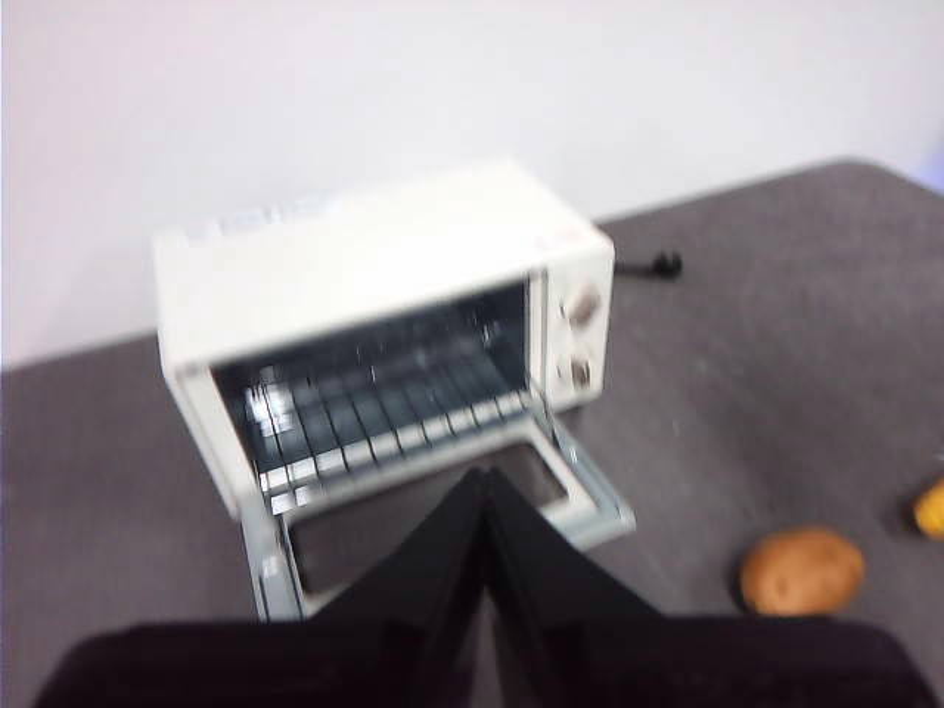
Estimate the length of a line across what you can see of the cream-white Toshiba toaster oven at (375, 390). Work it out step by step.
True span ≈ 35.7 cm
Opposite edges: (191, 433), (605, 338)
Apparent span = √((605 − 191)² + (433 − 338)²) = 425 px
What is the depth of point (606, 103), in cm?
89.3
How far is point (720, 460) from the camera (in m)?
0.633
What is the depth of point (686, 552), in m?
0.561
